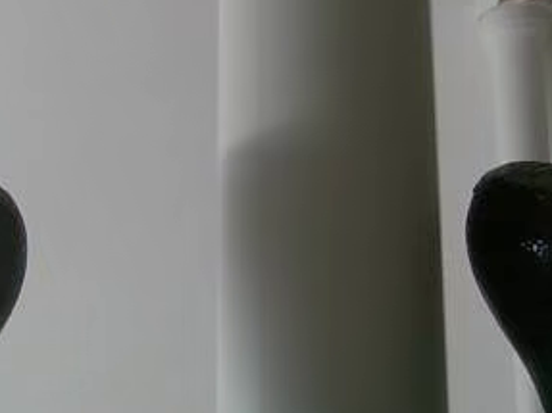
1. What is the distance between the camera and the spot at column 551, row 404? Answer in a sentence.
The camera is separated from the spot at column 551, row 404 by 9.1 centimetres.
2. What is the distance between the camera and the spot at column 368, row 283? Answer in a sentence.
The camera is separated from the spot at column 368, row 283 by 9.4 centimetres.
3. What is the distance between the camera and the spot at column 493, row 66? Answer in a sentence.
The camera is separated from the spot at column 493, row 66 by 56.6 centimetres.
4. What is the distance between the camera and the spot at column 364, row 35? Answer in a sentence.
The camera is separated from the spot at column 364, row 35 by 9.7 centimetres.
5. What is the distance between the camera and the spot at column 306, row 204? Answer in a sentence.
The camera is separated from the spot at column 306, row 204 by 9.4 centimetres.
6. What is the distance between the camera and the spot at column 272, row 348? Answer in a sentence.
The camera is separated from the spot at column 272, row 348 by 9.4 centimetres.
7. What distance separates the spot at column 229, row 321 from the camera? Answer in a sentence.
The camera is separated from the spot at column 229, row 321 by 9.8 centimetres.
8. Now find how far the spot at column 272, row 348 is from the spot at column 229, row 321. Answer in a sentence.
The real-world distance between the spot at column 229, row 321 and the spot at column 272, row 348 is approximately 0.7 centimetres.
